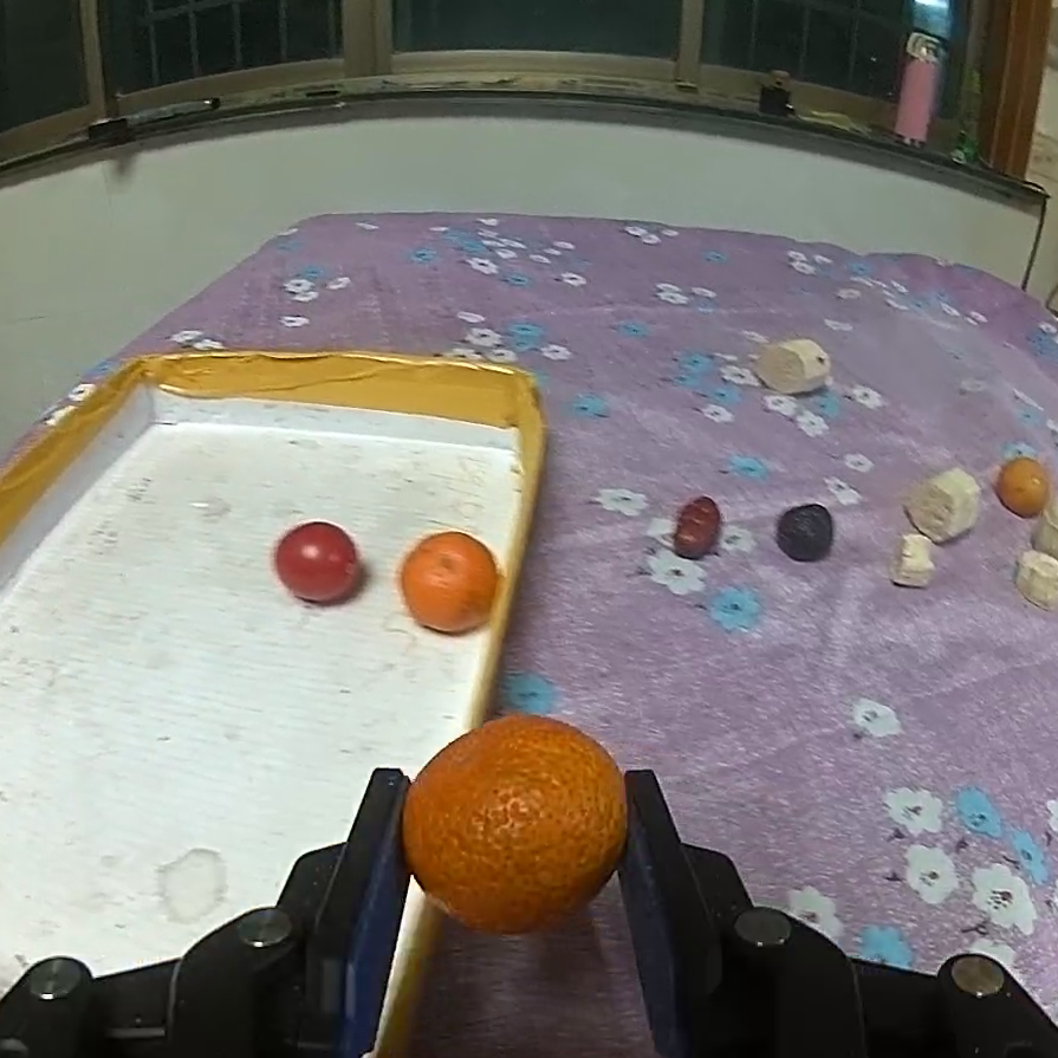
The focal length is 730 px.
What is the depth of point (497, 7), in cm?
105.6
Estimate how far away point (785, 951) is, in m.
0.071
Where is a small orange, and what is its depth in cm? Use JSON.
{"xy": [518, 812], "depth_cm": 9.6}
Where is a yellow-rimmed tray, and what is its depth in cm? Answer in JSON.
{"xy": [84, 738], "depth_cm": 21.1}
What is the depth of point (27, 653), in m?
0.235
